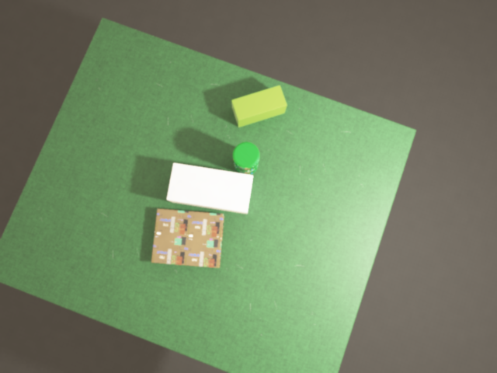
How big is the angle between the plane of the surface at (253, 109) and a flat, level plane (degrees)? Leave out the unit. 1
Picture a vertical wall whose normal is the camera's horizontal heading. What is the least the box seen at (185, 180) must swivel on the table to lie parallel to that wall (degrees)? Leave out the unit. 9
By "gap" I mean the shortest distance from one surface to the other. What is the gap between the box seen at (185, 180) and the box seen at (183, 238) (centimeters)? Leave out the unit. 1.1
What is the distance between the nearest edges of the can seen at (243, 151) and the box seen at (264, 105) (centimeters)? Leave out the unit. 7.5
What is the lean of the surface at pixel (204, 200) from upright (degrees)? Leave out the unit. 90
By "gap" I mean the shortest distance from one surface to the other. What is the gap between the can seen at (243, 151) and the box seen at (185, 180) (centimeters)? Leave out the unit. 0.8
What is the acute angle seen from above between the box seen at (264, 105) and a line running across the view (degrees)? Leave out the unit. 18
